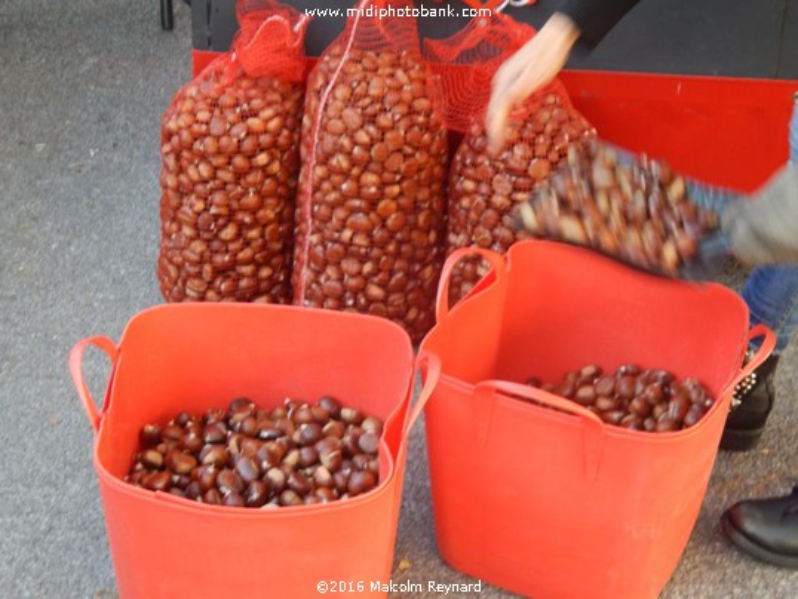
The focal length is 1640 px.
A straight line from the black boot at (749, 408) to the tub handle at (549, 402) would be 62 centimetres long.
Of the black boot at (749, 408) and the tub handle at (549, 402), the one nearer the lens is the tub handle.
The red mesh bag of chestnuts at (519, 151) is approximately 25 centimetres in width.
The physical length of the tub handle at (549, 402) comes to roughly 19 centimetres.
